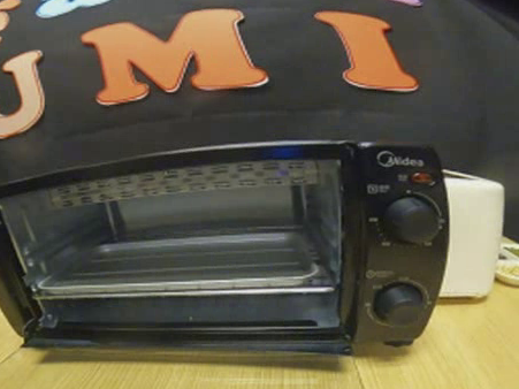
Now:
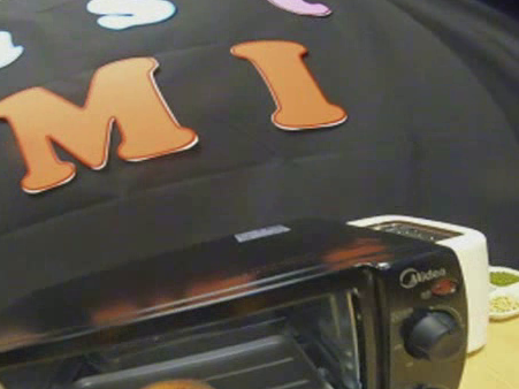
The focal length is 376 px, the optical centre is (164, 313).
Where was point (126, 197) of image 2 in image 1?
[190, 118]
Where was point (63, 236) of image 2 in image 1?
[126, 147]
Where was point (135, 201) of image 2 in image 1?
[198, 122]
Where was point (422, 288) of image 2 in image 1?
[400, 170]
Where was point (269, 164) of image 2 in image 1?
[333, 111]
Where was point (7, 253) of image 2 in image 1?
[70, 156]
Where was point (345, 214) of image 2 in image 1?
hidden
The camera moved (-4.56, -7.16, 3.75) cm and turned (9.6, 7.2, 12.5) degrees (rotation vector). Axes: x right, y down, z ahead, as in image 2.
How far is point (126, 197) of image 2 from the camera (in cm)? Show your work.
Same point in image 1: (190, 118)
Lens distortion: too large to triangulate
Depth ≈ 72.3 cm
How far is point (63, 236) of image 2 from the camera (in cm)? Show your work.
Same point in image 1: (126, 147)
Lens distortion: too large to triangulate
Depth ≈ 77.2 cm
